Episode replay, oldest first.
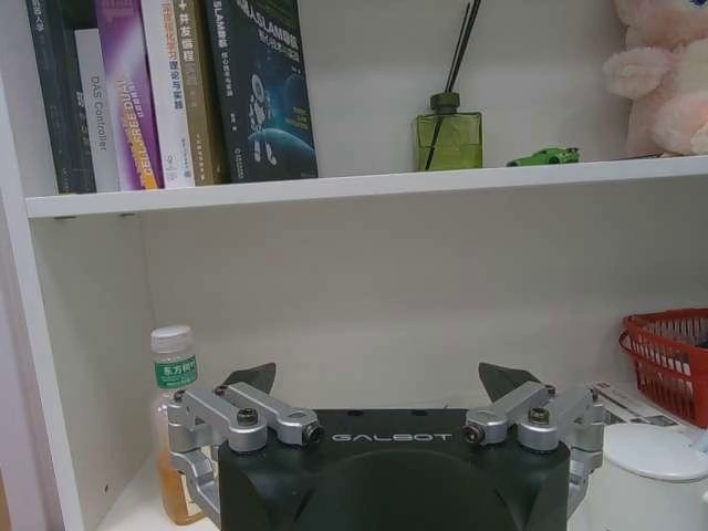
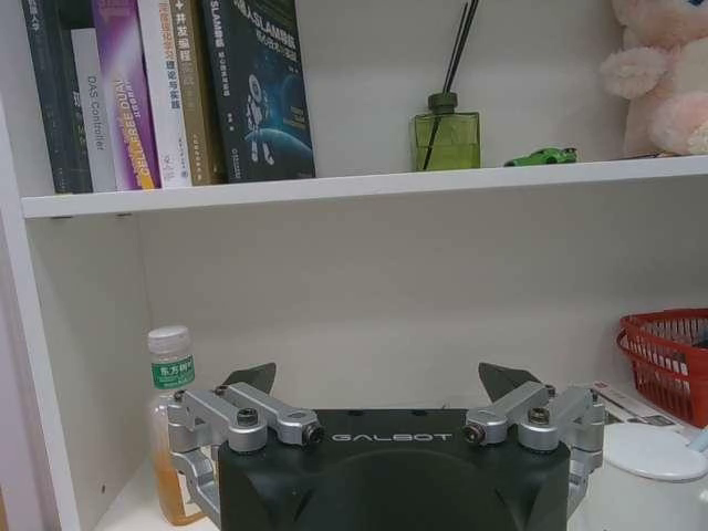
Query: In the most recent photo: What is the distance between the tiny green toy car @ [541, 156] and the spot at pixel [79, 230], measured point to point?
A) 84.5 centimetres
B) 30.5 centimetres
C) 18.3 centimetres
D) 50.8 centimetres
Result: D
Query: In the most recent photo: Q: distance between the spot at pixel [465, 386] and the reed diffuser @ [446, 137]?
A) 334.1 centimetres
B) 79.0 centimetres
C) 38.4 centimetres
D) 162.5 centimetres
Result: C
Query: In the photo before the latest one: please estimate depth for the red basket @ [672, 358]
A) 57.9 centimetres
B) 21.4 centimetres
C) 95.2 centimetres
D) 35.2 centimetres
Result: A
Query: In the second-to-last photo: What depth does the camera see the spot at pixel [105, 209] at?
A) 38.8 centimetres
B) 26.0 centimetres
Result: A
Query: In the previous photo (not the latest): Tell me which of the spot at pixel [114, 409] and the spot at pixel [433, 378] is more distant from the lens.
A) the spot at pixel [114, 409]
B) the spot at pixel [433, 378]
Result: B
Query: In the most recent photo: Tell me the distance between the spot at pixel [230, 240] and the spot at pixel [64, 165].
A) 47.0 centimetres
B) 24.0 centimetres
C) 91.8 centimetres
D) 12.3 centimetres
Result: B
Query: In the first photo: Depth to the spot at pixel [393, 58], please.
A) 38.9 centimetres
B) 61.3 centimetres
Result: B
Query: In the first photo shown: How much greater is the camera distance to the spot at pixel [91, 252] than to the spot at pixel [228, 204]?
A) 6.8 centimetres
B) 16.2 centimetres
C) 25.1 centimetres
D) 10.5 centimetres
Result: D
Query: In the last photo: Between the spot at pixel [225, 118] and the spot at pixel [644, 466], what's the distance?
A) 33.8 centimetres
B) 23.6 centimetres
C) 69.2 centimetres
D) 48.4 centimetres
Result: D
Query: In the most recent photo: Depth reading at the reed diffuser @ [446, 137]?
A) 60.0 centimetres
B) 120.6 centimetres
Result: A
